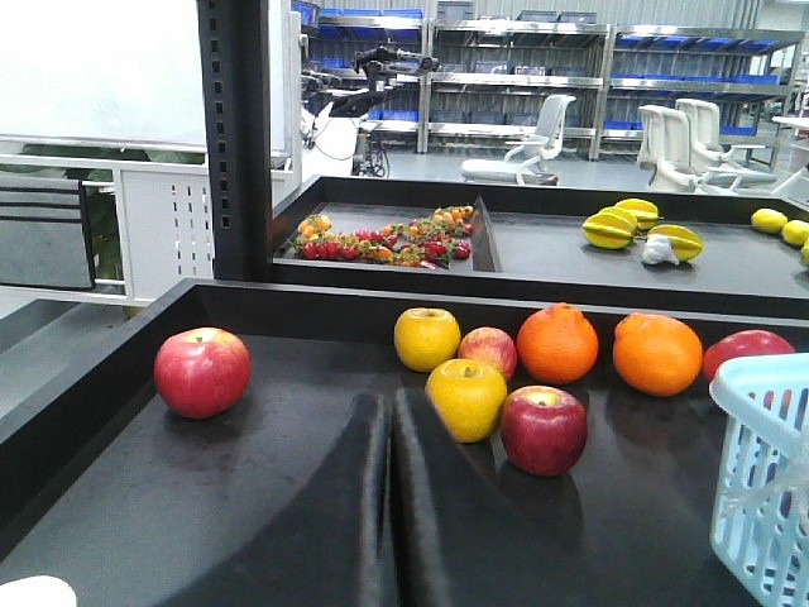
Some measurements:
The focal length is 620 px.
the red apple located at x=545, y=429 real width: 77 millimetres
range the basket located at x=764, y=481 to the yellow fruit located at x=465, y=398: 257 millimetres
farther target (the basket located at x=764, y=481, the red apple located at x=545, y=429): the red apple
